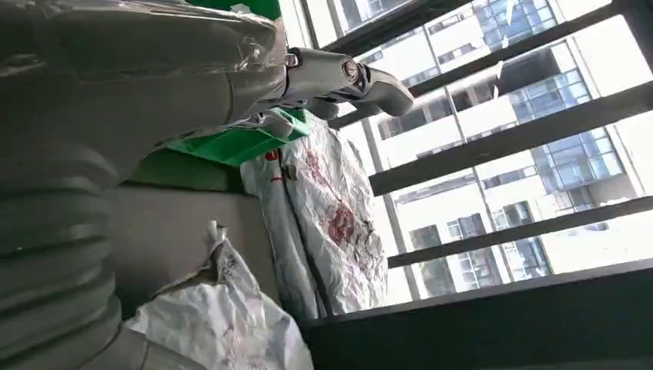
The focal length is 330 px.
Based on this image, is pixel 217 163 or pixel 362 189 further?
pixel 362 189

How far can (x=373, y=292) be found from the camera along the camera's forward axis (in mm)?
436

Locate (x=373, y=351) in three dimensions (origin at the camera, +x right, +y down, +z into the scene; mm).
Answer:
(33, 131, 259)

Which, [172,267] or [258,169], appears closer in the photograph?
[172,267]

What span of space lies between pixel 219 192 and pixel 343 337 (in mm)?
176

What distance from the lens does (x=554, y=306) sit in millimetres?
211

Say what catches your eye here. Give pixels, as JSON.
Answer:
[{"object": "parcel", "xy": [224, 324]}]

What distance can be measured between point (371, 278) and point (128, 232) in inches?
12.15

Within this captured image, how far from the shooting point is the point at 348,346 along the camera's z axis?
10.59 inches

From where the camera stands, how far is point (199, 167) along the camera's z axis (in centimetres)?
31.0

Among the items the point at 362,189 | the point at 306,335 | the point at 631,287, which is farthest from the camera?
the point at 362,189

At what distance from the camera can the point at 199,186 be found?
0.986 ft

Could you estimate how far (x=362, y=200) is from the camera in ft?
1.655

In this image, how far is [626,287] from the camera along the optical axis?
0.647ft

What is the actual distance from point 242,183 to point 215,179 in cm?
5.2

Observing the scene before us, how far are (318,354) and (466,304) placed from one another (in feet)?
0.430

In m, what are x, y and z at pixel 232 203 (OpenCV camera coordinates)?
(-0.103, 0.018, 0.338)

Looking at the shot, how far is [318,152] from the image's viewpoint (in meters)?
0.456
